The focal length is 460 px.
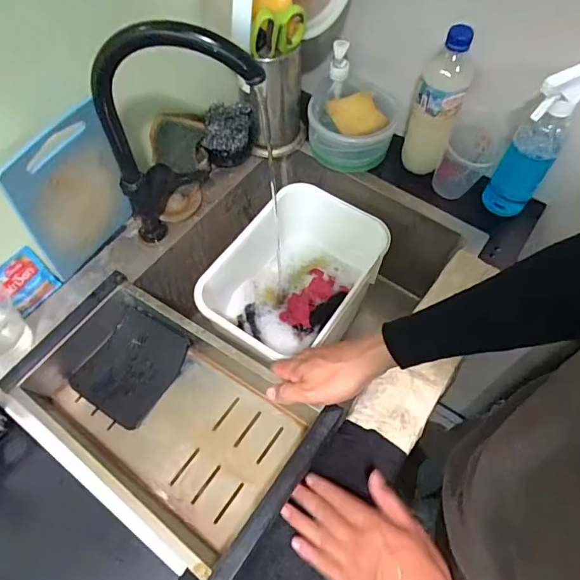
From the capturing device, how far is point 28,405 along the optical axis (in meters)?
0.551

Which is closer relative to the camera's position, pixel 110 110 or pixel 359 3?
pixel 110 110

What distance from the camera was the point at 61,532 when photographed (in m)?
0.494

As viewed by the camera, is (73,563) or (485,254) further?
(485,254)

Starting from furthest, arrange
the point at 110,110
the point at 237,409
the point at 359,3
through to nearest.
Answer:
1. the point at 359,3
2. the point at 237,409
3. the point at 110,110

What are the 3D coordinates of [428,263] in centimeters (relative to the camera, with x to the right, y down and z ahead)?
(23.7, -4.5, 78.2)

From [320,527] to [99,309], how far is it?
1.291 ft

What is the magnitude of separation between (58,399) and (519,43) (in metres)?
0.745

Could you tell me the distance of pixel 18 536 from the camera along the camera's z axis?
49.2 cm

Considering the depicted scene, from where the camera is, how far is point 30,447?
533mm

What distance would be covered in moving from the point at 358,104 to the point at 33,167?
462 millimetres

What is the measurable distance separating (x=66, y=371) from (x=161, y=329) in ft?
0.438

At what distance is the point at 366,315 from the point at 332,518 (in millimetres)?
583

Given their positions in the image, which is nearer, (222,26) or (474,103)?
(222,26)

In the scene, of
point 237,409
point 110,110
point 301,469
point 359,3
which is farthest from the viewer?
point 359,3

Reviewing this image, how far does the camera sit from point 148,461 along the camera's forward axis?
52.7cm

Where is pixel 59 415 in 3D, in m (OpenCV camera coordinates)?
(-0.292, 0.160, 0.580)

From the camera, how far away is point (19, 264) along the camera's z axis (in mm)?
577

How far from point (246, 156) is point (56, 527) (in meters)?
0.569

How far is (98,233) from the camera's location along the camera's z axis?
2.044ft

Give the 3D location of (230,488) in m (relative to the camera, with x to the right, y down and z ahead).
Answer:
(-0.065, 0.217, 0.499)

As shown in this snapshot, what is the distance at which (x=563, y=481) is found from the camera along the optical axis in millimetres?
270

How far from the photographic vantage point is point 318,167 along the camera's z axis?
76.1cm
